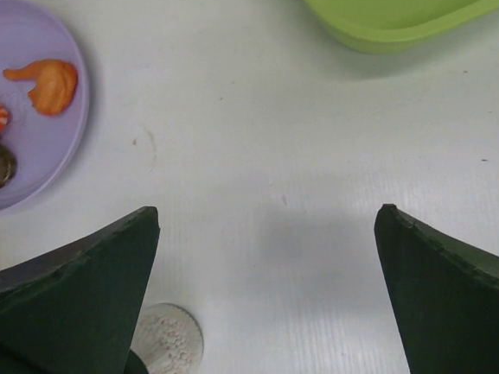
Q1. distance left right from fingers to the purple plate at x=3, y=33? Tell me briefly.
A1. Something like 25.1 centimetres to the left.

Q2. Give the along-axis distance from the fingertip plane to the purple plate at x=3, y=33. Tell me briefly.
A2. 24.1 centimetres along the approach axis.

